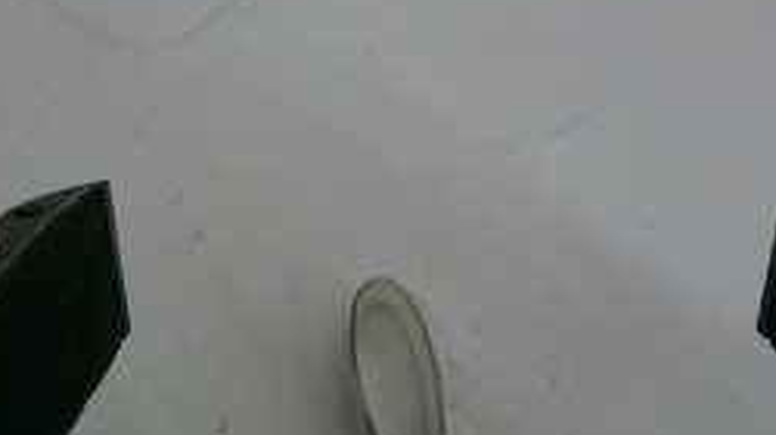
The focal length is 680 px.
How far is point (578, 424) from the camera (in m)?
0.17
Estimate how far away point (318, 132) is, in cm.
22.0
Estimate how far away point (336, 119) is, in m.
0.22
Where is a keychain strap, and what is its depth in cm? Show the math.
Pixel: (405, 405)
Opposite edges: (368, 423), (444, 407)
Apparent span = sqrt((444 - 368)^2 + (423 - 407)^2) = 78 px
Actual span ≈ 2.0 cm
Depth = focal length * actual span / apparent span = 680 * 2.0 / 78 = 17.4 cm
